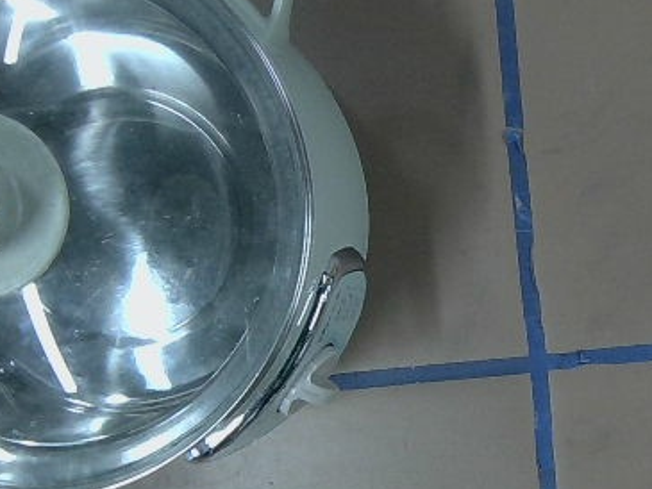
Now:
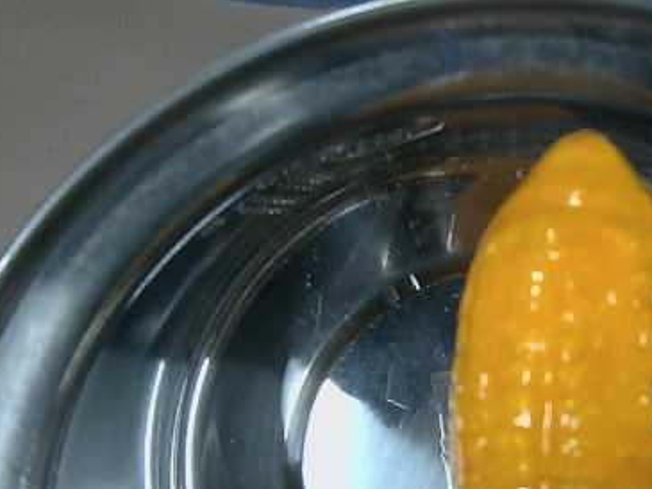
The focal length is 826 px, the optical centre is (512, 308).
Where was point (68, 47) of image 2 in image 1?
out of view
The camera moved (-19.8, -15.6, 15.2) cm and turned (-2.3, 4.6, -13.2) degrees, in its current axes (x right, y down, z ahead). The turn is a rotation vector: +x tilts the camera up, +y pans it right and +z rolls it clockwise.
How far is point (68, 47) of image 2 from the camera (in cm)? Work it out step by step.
Match in image 1: out of view, so can't triangulate
Estimated depth ≈ 26.8 cm
